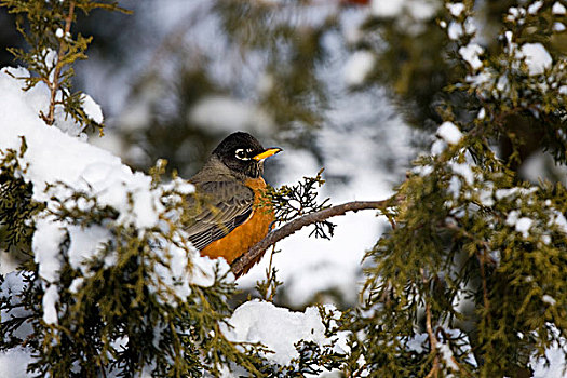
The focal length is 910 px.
How wide does the american robin measure?
Options: 3.1 in | 6.0 in
Answer:
3.1 in
Estimate the camera's range to the american robin.
Options: 146.4 in | 36.3 in | 72.9 in | 18.1 in
Answer:
36.3 in
